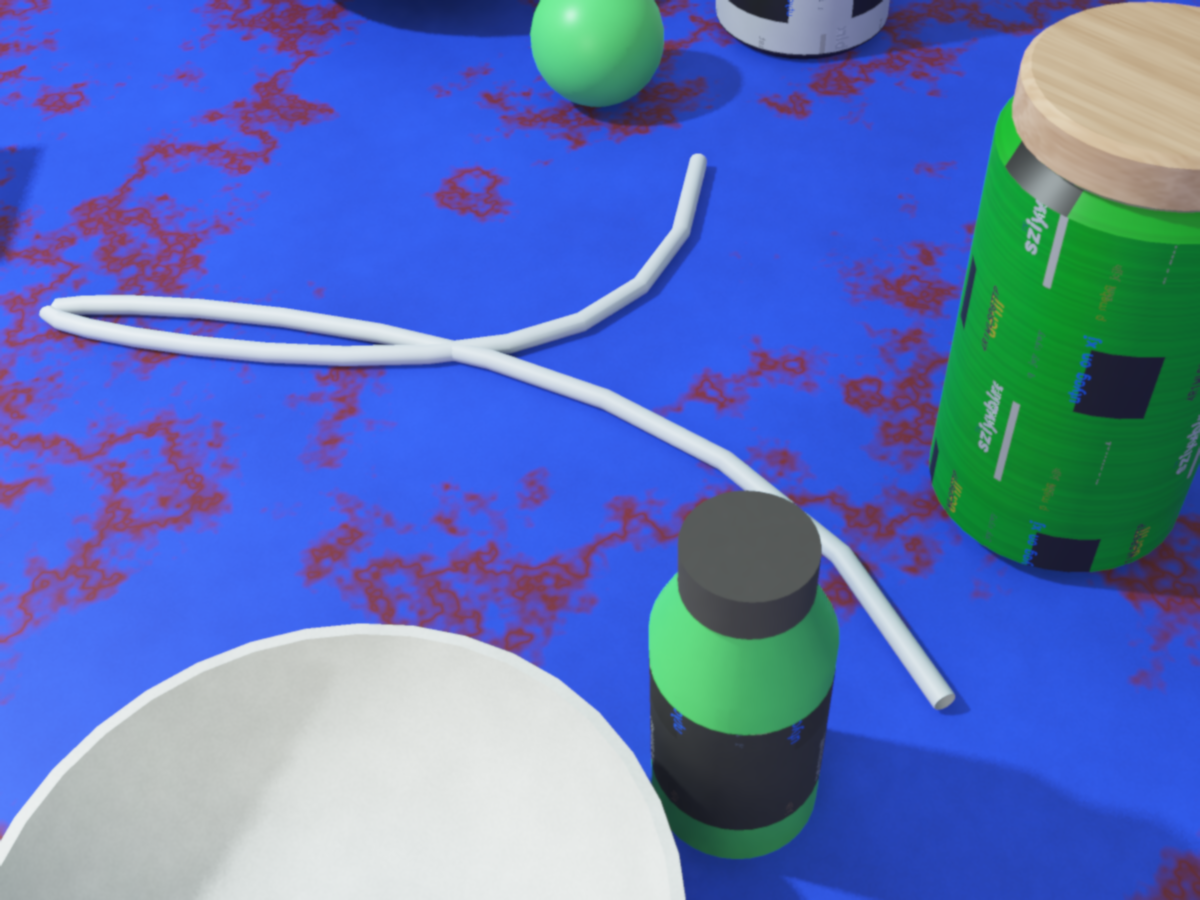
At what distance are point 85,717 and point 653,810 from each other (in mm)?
170

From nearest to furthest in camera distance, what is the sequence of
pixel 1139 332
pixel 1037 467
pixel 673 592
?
pixel 673 592 < pixel 1139 332 < pixel 1037 467

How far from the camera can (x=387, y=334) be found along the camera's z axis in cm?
48.1

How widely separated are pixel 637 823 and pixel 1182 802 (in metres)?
0.145

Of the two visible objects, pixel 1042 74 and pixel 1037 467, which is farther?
pixel 1037 467

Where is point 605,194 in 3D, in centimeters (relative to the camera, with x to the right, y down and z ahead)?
(0.2, -9.7, 53.9)

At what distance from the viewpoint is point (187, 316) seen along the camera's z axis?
19.53 inches

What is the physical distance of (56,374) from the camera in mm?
481

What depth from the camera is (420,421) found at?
1.510 ft

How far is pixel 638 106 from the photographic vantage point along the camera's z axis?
1.895 feet

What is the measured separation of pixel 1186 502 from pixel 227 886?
0.293 metres

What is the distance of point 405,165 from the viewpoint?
0.556 metres

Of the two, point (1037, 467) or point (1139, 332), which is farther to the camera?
point (1037, 467)

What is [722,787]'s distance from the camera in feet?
1.075

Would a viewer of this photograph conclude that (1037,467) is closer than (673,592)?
No

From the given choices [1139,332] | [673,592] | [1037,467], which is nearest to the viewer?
[673,592]

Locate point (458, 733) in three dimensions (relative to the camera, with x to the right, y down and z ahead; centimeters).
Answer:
(-3.5, 7.1, 35.3)

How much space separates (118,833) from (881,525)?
0.747ft

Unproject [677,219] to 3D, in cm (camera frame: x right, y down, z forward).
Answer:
(2.8, -8.4, 51.7)

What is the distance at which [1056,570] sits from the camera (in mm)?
402

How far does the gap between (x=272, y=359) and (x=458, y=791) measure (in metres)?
0.186

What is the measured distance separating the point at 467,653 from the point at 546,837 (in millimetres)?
48

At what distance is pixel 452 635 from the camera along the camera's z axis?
13.64 inches
